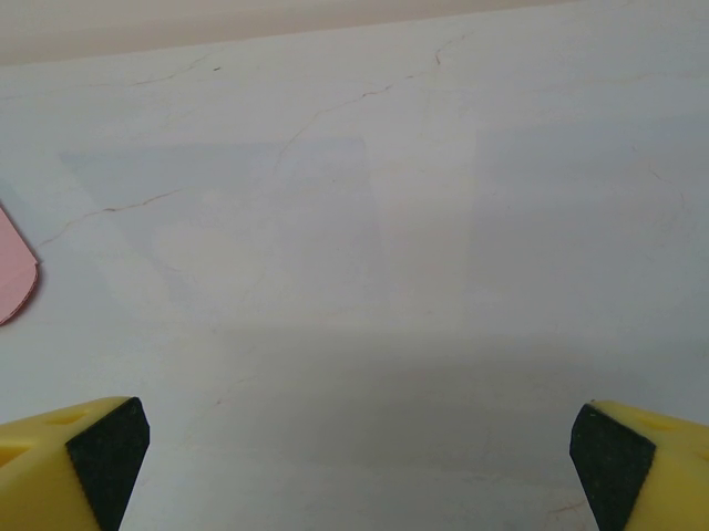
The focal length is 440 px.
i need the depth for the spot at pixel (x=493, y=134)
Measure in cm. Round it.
26 centimetres
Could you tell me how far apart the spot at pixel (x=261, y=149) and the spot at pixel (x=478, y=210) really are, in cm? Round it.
15 centimetres
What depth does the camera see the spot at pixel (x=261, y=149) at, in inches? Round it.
11 inches
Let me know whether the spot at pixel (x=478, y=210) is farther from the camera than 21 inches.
No
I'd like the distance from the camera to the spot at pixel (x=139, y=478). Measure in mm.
164 millimetres
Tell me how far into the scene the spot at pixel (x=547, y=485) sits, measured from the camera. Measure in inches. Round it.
6 inches
